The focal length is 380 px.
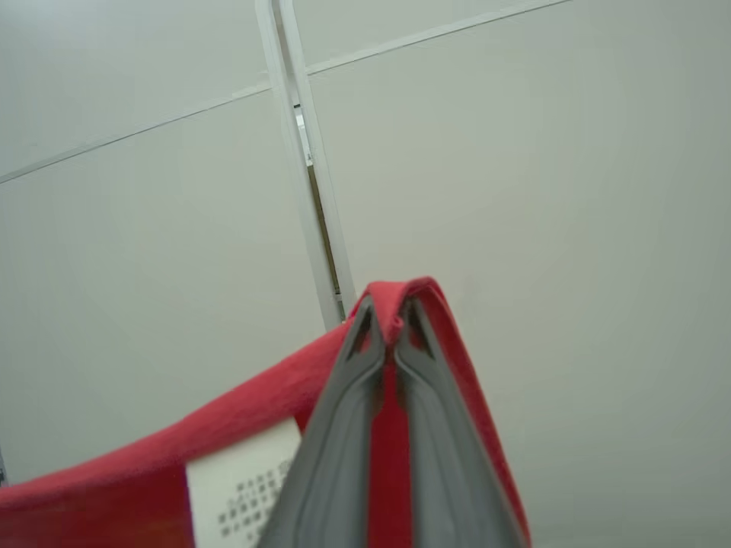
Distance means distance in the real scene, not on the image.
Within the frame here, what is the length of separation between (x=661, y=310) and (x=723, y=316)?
112mm

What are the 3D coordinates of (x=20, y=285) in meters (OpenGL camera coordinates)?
(-0.898, -0.029, -0.978)

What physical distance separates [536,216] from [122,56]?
1048 mm

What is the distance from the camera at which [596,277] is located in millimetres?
714

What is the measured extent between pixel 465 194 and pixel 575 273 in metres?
0.27

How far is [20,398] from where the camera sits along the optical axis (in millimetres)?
972

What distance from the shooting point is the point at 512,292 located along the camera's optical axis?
29.27 inches

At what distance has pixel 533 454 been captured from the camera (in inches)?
28.82

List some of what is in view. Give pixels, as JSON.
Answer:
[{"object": "care label", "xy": [241, 488]}]

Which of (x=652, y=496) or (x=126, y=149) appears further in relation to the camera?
(x=126, y=149)

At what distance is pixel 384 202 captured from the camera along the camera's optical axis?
0.80 meters

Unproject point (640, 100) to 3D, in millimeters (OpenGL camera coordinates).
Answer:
(538, 341, -703)

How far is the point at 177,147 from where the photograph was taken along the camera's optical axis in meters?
0.89

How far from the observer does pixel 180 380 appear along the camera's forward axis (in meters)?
0.89

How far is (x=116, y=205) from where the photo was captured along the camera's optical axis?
0.93 metres

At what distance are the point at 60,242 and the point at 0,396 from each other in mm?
448

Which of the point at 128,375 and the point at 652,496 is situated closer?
the point at 652,496
